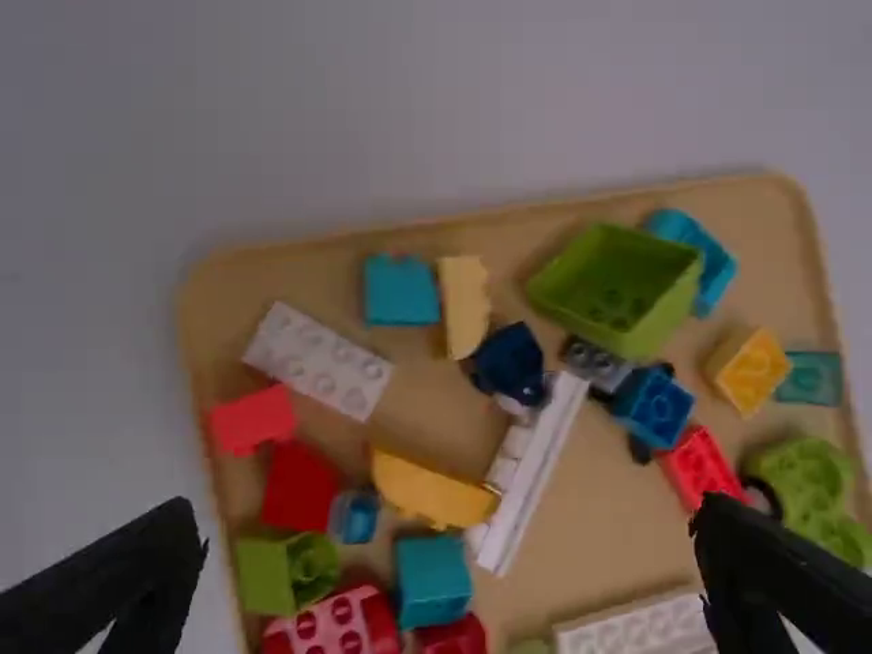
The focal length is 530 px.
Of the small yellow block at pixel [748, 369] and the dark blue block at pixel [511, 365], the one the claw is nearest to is the dark blue block.
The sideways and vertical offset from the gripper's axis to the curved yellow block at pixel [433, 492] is 0.007 metres left and 0.097 metres down.
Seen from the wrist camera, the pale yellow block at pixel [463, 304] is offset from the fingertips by 0.007 metres right.
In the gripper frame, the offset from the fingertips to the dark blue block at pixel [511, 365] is 0.030 metres right, 0.054 metres down and 0.152 metres forward.
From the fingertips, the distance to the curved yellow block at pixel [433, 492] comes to 0.149 metres.
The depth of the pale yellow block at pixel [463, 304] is 0.253 metres.
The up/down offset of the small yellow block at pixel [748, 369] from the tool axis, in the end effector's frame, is 0.082 metres down.
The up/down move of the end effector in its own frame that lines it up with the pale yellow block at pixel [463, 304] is 0.027 metres down.
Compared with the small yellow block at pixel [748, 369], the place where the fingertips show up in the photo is lower.
